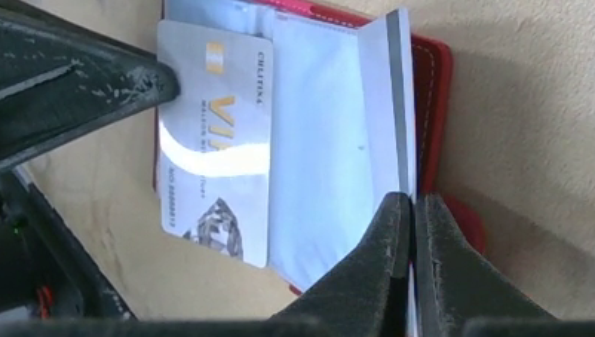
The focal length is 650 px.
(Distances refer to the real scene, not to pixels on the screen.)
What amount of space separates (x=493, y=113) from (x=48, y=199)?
1.371 ft

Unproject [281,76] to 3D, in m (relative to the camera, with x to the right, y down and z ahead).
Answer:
(-0.005, -0.031, 0.218)

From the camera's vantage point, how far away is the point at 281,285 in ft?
0.853

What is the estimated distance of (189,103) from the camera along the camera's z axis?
0.830 ft

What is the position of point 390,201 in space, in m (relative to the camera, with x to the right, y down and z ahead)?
(0.020, 0.007, 0.134)

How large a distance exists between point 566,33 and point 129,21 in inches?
9.42

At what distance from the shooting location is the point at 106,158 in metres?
0.392

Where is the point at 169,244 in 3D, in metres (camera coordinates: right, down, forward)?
(-0.062, 0.037, 0.342)

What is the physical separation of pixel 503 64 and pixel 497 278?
0.077 metres

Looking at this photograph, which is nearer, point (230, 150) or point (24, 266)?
point (230, 150)

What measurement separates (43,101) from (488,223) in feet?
0.541

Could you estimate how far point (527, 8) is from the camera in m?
0.142

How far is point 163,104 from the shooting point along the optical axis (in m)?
0.263

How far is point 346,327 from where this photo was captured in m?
0.076

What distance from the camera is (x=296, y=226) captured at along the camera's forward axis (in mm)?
224

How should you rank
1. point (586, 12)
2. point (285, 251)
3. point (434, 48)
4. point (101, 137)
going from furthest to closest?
1. point (101, 137)
2. point (285, 251)
3. point (434, 48)
4. point (586, 12)

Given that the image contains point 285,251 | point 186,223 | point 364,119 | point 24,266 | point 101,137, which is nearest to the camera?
point 364,119

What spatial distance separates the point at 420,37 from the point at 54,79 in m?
0.139

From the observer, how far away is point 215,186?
9.93 inches

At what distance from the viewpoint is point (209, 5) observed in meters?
0.245

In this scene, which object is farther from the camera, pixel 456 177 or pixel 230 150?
pixel 230 150

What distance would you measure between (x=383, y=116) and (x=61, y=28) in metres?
0.130

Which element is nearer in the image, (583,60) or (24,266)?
(583,60)
